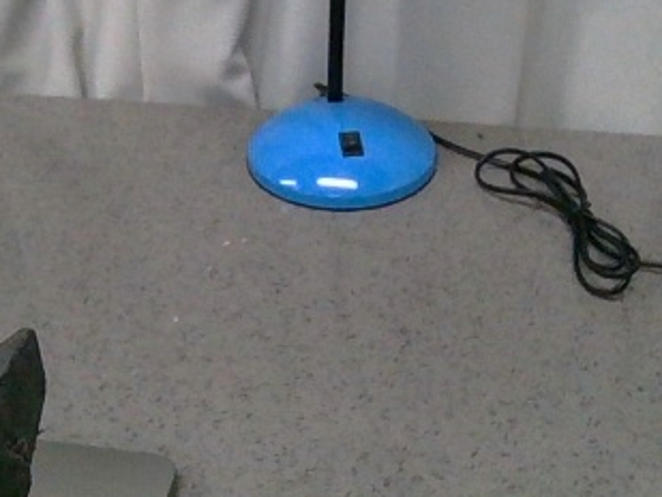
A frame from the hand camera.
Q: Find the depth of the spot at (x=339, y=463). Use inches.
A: Close to 16.2 inches.
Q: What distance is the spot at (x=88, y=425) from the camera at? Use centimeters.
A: It's 42.7 centimeters away.
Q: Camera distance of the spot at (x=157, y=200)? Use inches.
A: Close to 23.3 inches.
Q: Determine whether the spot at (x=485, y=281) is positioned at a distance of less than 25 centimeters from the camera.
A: Nope
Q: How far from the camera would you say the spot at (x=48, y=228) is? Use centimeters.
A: 56.3 centimeters from the camera.
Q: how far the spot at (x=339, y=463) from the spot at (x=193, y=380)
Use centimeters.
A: The distance is about 9.2 centimeters.
